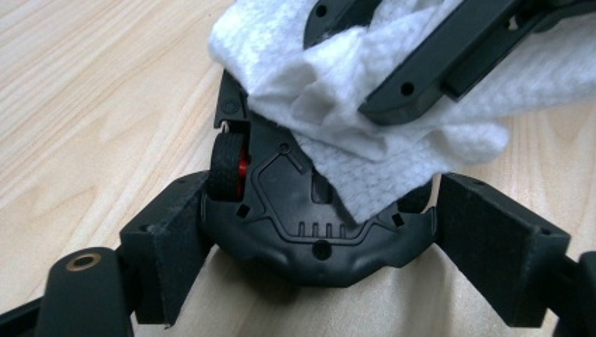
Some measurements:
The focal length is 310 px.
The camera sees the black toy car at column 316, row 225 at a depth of 7.7 cm.
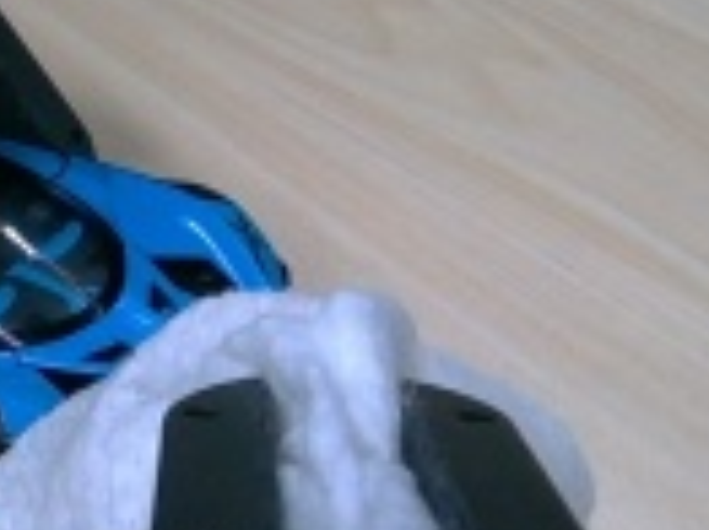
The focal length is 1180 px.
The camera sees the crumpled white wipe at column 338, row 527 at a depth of 9.1 cm.
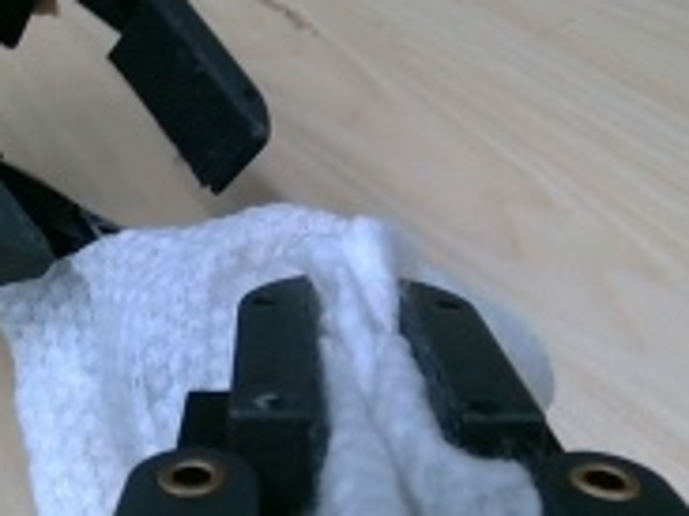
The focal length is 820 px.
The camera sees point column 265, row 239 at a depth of 13.4 cm.
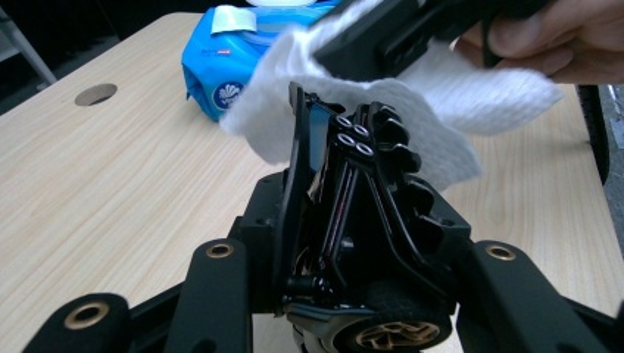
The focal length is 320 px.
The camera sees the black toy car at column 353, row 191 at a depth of 7.7 cm.
